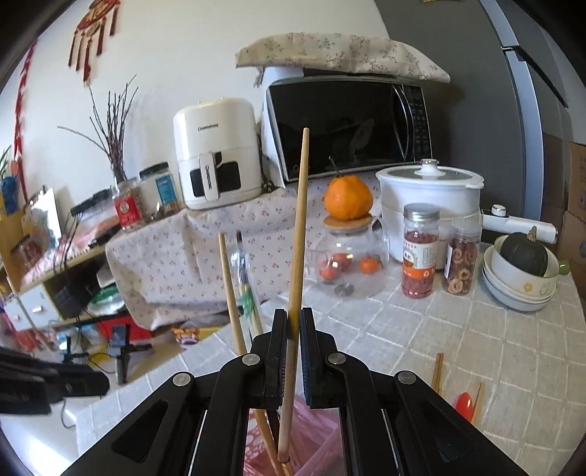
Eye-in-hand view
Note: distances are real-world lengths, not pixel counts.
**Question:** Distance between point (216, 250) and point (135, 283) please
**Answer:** 0.289 m

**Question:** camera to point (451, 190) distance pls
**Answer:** 0.291 m

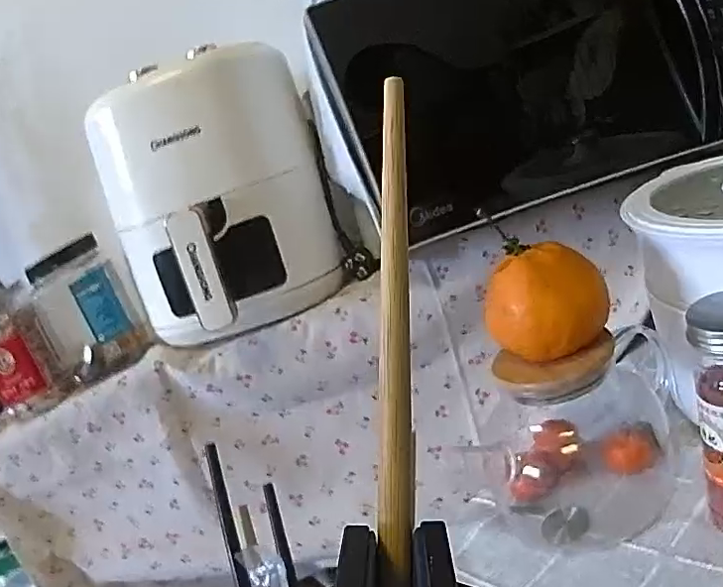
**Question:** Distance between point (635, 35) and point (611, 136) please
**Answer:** 0.110 m

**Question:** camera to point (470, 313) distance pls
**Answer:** 0.606 m

